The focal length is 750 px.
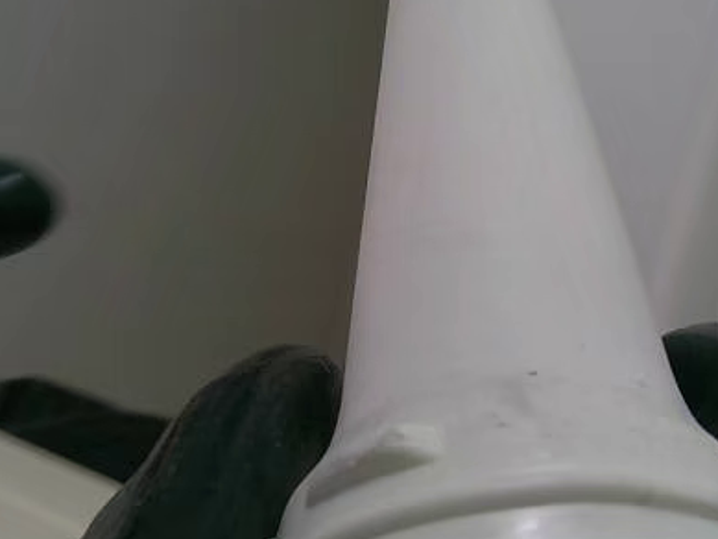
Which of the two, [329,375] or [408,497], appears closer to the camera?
[408,497]

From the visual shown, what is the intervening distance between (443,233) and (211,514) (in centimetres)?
3.4

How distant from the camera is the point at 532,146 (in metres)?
0.081

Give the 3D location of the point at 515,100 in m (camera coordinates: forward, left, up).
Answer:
(0.086, -0.018, 0.020)

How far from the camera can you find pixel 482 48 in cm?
9.4

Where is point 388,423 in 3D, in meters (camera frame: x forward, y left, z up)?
(0.063, -0.003, -0.013)

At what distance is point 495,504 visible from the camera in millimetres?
54

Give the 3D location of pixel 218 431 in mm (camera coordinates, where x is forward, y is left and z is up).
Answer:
(69, 13, -15)

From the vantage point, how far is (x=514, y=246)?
71mm

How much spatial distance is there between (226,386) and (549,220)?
1.42 inches

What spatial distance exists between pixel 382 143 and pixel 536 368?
40 mm

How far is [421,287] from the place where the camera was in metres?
0.072

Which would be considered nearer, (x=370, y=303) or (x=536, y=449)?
(x=536, y=449)

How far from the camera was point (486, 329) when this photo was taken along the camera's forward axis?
0.065m

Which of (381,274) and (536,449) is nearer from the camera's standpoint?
(536,449)

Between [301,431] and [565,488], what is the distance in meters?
0.027

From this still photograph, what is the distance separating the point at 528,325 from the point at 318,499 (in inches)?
0.91

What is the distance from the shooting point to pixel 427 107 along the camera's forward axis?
0.292 ft

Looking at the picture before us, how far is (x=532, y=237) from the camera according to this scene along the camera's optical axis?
0.235ft

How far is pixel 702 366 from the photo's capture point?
0.238 feet
